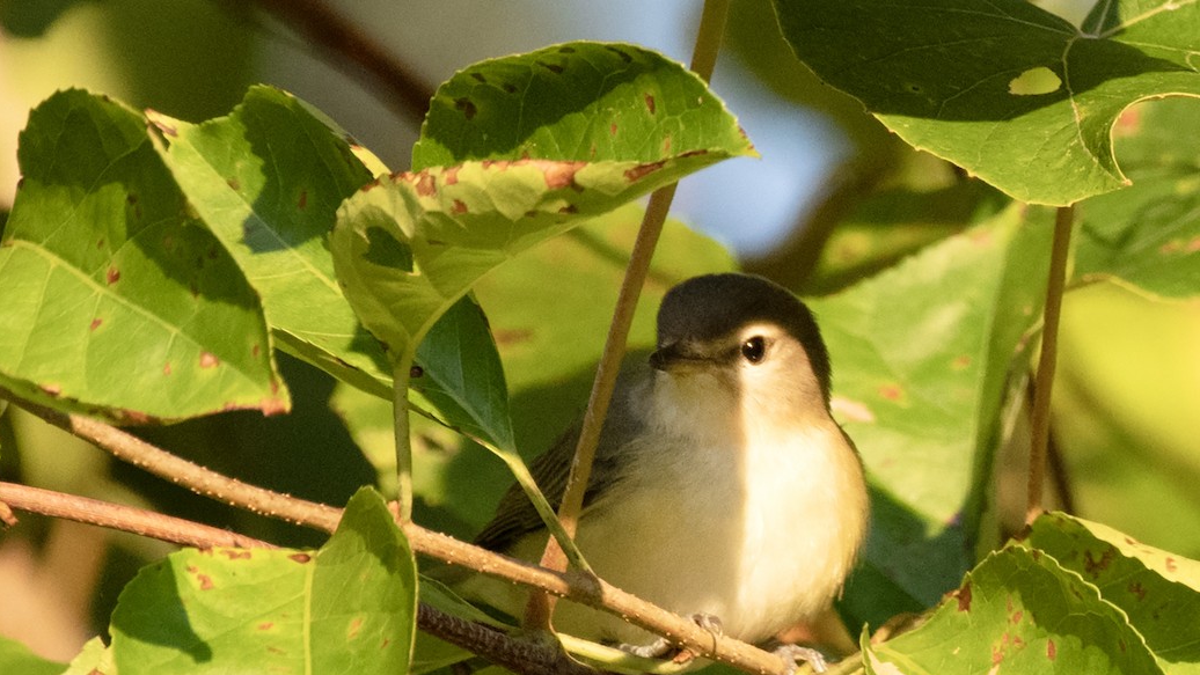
the shaded leaf @ (931, 396) camera distance - 0.367 m
camera range to the small songbird @ (709, 474) - 0.392 m
point (564, 342)-point (460, 100) closer to camera - point (460, 100)
viewer distance to point (1124, 431) - 0.369 m
point (1157, 470) distance to camera - 0.368 m
